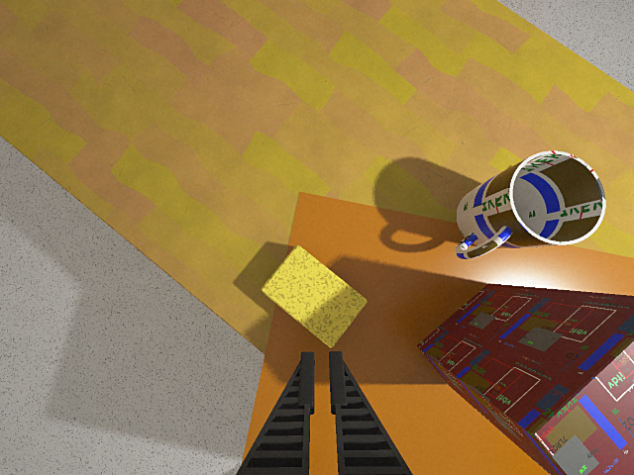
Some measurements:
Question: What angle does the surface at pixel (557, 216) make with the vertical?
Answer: 2°

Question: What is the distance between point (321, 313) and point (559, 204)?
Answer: 27.6 cm

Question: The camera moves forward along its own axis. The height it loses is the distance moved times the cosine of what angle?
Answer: 7°

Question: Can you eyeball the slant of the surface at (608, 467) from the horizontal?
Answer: 0°

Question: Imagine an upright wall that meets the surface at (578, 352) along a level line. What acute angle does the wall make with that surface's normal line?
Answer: 90°

